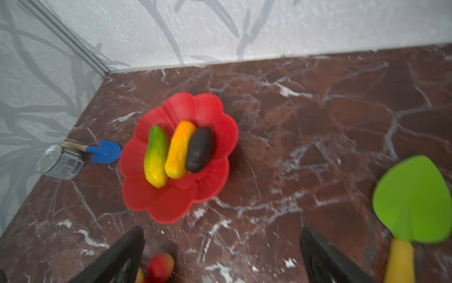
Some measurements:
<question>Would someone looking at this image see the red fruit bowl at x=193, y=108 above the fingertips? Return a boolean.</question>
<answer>True.</answer>
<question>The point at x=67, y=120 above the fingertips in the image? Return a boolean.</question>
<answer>True.</answer>
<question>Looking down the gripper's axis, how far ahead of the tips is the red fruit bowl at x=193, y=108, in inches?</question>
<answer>Around 11.8 inches to go.</answer>
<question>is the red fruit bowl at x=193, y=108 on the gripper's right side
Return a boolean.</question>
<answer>False</answer>
